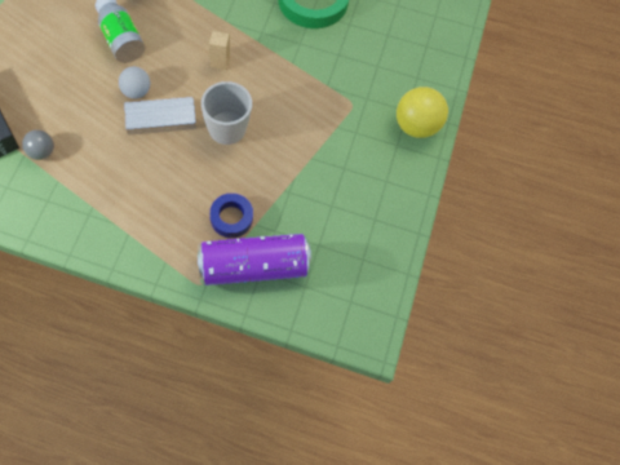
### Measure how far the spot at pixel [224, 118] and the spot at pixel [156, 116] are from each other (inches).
4 inches

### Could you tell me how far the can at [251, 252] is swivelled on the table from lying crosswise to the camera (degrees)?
8 deg

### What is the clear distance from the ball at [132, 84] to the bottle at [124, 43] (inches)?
1 inch

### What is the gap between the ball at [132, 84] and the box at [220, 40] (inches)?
4 inches

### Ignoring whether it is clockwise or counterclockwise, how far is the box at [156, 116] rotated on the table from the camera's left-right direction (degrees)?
8 deg

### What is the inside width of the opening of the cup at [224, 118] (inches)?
2 inches

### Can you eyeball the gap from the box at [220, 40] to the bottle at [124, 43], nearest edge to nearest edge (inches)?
4 inches

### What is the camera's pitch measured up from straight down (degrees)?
23 deg

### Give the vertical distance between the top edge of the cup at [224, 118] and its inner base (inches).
2 inches

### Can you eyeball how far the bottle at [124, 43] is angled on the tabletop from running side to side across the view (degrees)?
62 deg

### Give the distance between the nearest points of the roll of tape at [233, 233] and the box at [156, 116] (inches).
4 inches

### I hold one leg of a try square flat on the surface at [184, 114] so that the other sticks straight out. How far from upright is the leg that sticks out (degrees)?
0 deg

